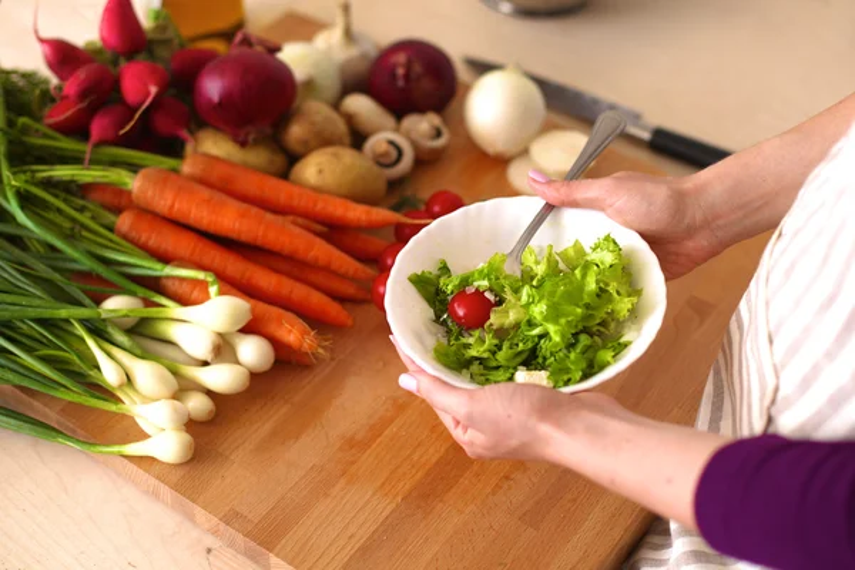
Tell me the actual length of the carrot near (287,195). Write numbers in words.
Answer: Seven inches.
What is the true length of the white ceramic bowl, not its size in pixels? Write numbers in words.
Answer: Seven inches.
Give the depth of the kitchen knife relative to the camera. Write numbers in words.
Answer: Forty-two inches.
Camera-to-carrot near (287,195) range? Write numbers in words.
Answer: Thirty-eight inches.
